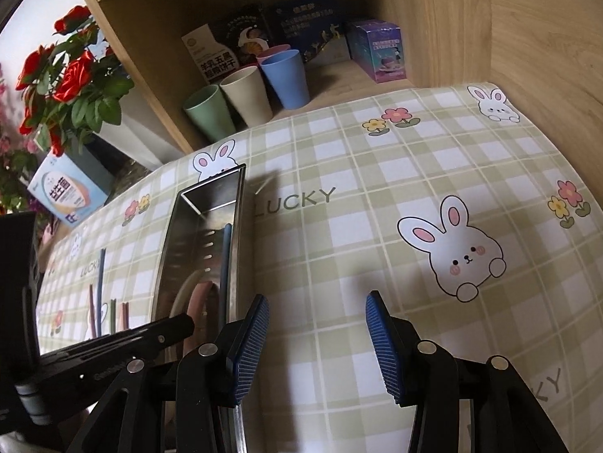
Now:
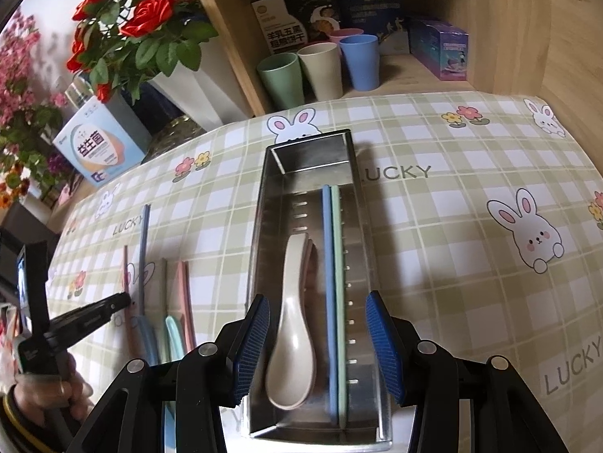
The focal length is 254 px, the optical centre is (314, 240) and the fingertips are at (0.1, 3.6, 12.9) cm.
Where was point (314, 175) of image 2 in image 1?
[223, 213]
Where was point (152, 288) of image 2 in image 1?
[106, 327]
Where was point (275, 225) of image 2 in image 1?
[188, 266]
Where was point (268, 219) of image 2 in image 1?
[181, 262]
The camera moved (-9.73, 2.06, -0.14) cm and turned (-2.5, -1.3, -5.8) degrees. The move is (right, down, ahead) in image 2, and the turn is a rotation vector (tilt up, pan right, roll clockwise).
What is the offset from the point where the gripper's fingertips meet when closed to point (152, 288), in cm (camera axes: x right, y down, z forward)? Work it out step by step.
Match in image 1: (106, 327)
Lens distortion: too large to triangulate
Estimated depth ≈ 26.2 cm
Right of the camera ≈ -19.9 cm
Down from the camera ≈ 5.9 cm
Offset = (right, down, depth) − fingertips = (-19.9, 5.9, 26.2) − (0.1, 3.6, 12.9) = (-20.0, 2.3, 13.3) cm
Between the fingers? no
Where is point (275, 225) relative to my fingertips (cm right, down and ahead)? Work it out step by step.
Match in image 1: (188, 266)
Lens distortion: too large to triangulate
Estimated depth ≈ 24.7 cm
Right of the camera = (x − centre x) × depth / focal length = (275 − 314) × 24.7 / 254 = -3.8 cm
Down from the camera = (y − centre y) × depth / focal length = (225 − 240) × 24.7 / 254 = -1.5 cm
Offset = (right, down, depth) − fingertips = (-3.8, -1.5, 24.7) − (0.1, 3.6, 12.9) = (-3.9, -5.1, 11.8) cm
Between the fingers? no
